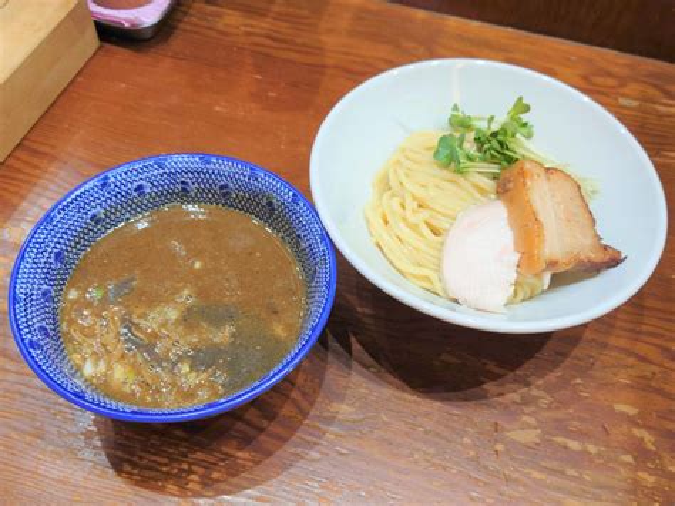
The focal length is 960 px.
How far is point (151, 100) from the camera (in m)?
0.69
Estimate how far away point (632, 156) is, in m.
0.60
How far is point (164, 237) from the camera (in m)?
0.55
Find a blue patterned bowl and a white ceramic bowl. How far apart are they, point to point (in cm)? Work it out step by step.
Blue patterned bowl: pixel (137, 200), depth ≈ 55.5 cm
White ceramic bowl: pixel (556, 137), depth ≈ 63.4 cm
Gap in the image plane ≈ 26.5 cm
Depth gap = 63.4 - 55.5 = 7.9 cm
Distance = sqrt(gap in the image plane^2 + depth gap^2) = sqrt(26.5^2 + 7.9^2) = 27.7 cm
